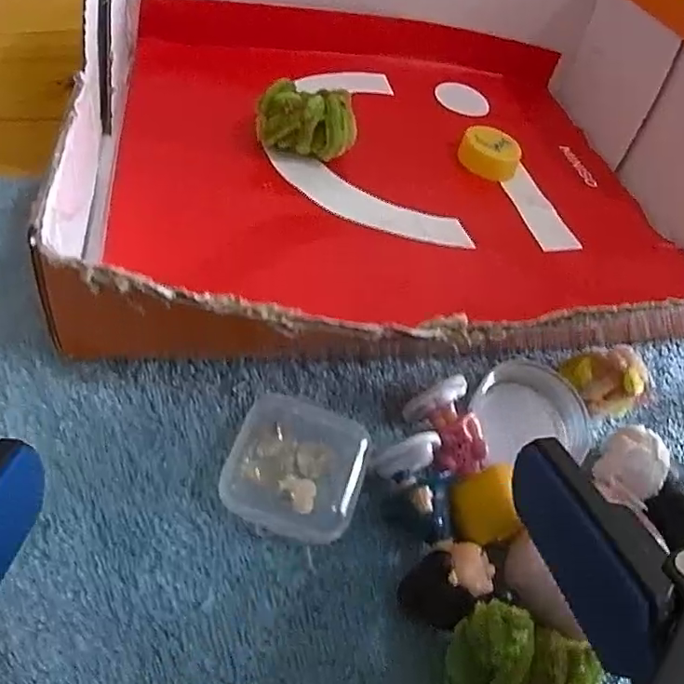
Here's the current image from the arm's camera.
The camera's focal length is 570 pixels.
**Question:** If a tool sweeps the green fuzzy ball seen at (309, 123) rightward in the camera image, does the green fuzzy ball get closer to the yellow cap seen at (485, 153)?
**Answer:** yes

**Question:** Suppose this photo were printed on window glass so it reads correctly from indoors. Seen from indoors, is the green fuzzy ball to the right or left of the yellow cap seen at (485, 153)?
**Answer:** left

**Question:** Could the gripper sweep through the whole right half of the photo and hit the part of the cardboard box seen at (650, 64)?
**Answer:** yes

